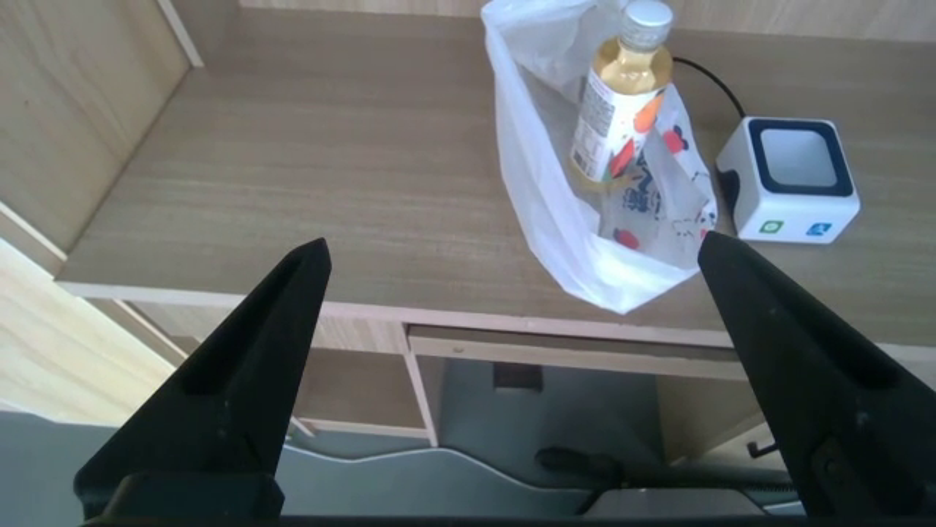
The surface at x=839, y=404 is 30.1 centimetres above the tabletop.
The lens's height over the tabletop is 37.9 centimetres.
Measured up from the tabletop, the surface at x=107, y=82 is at 6.3 centimetres.
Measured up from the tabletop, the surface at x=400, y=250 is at 0.0 centimetres.
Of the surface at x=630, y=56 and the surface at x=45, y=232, the surface at x=45, y=232 is lower.
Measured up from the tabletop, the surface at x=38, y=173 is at 6.0 centimetres.
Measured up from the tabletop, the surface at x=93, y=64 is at 8.5 centimetres.
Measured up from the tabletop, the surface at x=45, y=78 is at 10.5 centimetres.
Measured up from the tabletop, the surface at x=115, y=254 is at 0.0 centimetres.
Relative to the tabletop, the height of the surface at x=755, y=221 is 3.0 centimetres.
